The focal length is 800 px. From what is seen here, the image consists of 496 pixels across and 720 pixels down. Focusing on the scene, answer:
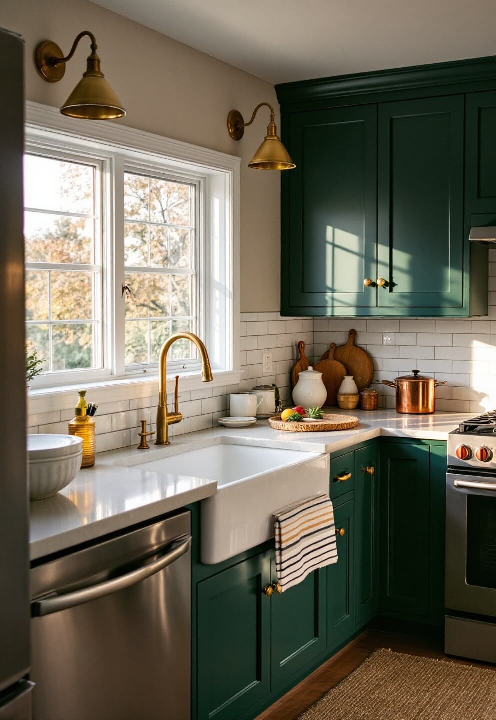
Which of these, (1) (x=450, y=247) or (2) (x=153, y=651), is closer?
(2) (x=153, y=651)

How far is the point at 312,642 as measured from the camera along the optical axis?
324 cm

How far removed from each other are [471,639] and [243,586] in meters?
1.34

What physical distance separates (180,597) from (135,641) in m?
0.23

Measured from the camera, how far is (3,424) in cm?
164

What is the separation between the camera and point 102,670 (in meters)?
2.10

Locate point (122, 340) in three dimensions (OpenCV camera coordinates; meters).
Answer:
(-0.52, -0.08, 3.32)

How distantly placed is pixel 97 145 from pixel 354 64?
1447mm

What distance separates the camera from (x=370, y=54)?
3682 millimetres

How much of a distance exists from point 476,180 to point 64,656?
286 cm

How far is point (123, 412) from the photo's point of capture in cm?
321

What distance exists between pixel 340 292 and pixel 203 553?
2002 millimetres

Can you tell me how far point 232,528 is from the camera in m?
2.63

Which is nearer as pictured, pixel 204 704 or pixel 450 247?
pixel 204 704

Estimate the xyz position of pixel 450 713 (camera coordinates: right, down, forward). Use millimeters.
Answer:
(780, 1359, 3074)

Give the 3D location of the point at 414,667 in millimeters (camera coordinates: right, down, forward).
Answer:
(724, 1336, 3471)

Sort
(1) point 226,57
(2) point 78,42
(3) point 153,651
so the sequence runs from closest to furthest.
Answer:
1. (3) point 153,651
2. (2) point 78,42
3. (1) point 226,57

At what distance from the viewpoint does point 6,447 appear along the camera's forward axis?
1652 millimetres

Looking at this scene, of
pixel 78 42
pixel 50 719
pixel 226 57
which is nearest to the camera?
pixel 50 719

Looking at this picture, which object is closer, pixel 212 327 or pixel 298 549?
pixel 298 549

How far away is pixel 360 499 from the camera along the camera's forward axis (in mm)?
3646

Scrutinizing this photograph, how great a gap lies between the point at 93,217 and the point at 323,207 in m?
1.44

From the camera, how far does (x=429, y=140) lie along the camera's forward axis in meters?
3.90
